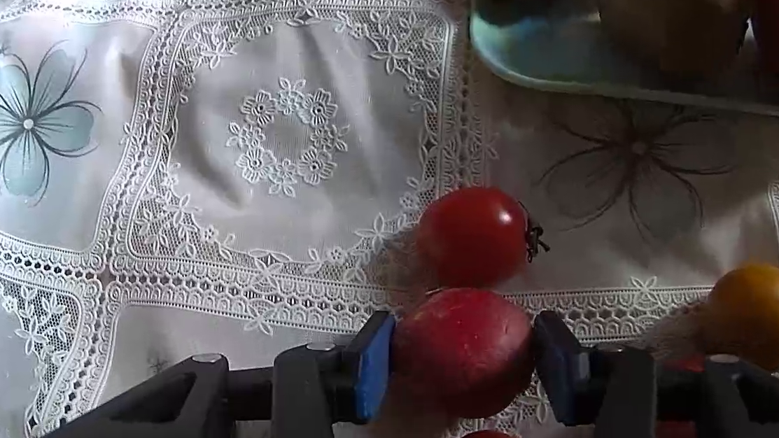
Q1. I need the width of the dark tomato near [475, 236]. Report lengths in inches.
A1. 1.4

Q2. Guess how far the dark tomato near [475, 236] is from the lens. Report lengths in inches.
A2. 6.4

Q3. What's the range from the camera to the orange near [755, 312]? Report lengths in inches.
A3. 5.6

